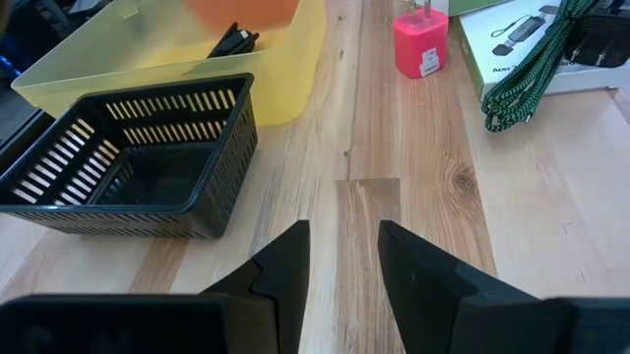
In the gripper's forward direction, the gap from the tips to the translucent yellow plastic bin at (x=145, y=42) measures 33.6 cm.
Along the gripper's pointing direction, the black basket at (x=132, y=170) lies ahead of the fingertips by 15.0 cm.
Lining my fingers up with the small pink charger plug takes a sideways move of 6.5 cm to the right.
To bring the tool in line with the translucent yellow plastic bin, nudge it left.
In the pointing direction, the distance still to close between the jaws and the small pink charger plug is 15.9 cm.
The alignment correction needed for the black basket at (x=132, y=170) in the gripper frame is 16.2 cm to the left and 2.6 cm down.
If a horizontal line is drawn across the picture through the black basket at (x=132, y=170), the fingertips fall below it.
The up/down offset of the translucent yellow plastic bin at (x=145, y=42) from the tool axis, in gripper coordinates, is 8.2 cm up.
